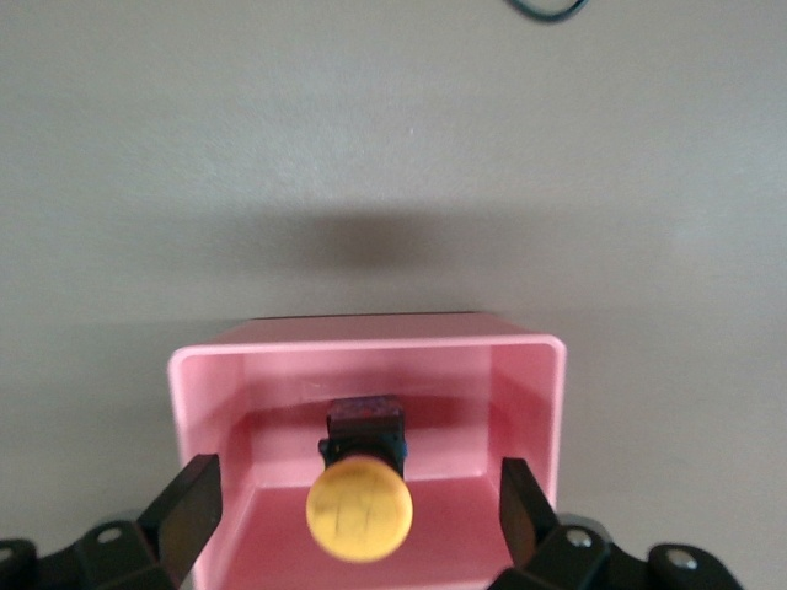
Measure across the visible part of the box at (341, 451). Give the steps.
Physical size ≈ 14.7 cm
Endpoints: (179, 454), (557, 449)
Size in pixels = √((557 − 179)² + (454 − 449)²) = 378 px
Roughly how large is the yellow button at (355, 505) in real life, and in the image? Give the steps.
Physical size ≈ 3.6 cm
Endpoints: (323, 473), (397, 547)
Size in pixels = √((397 − 323)² + (547 − 473)²) = 105 px
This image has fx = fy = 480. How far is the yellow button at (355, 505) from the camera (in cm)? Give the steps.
Distance = focal length × physical size / size in pixels = 480 × 3.6 / 105 = 16.5 cm
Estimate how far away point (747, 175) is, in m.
0.25
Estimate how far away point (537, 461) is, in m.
0.21
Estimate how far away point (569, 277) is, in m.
0.25
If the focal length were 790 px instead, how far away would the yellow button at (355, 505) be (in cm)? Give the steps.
Distance = focal length × physical size / size in pixels = 790 × 3.6 / 105 = 27.1 cm
